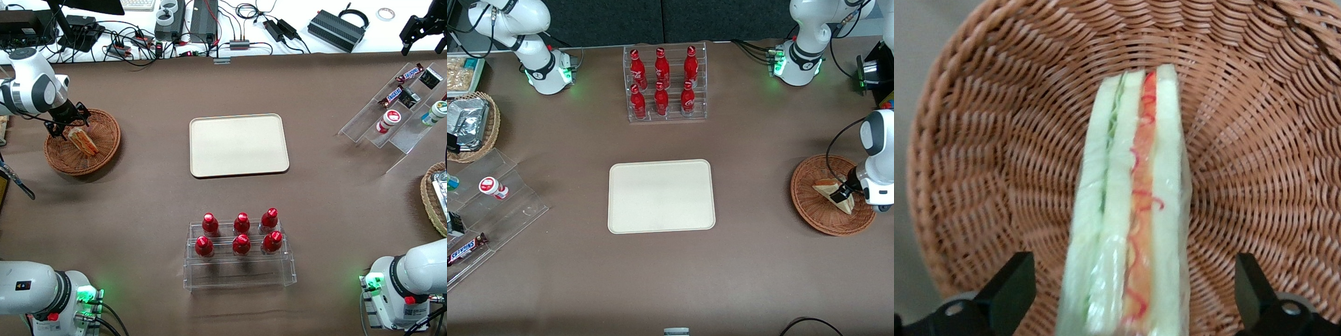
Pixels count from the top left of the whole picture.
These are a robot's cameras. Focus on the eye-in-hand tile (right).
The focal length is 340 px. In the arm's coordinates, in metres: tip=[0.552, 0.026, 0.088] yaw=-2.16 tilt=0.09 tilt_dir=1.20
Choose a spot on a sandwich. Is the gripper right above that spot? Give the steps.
Sandwich: pixel (1129, 214)
Where the gripper would land: (1137, 257)
Offset right in the picture ≈ -0.002 m
Offset up in the picture ≈ 0.025 m
Picture right, in the arm's axes = (cos(yaw), sin(yaw)) = (cos(-2.16), sin(-2.16)) = (-0.556, -0.831)
Picture up, in the arm's axes = (-sin(yaw), cos(yaw)) = (0.831, -0.556)
Move = offset right × picture right + offset up × picture up = -0.002 × (-0.556, -0.831) + 0.025 × (0.831, -0.556) = (0.022, -0.012) m
New position = tip + move = (0.552, 0.026) + (0.022, -0.012) = (0.574, 0.014) m
Distance to move = √(0.022² + (-0.012)²) = 0.025 m
Lined up (within 0.02 m)? 0.025 ≥ 0.02, so no
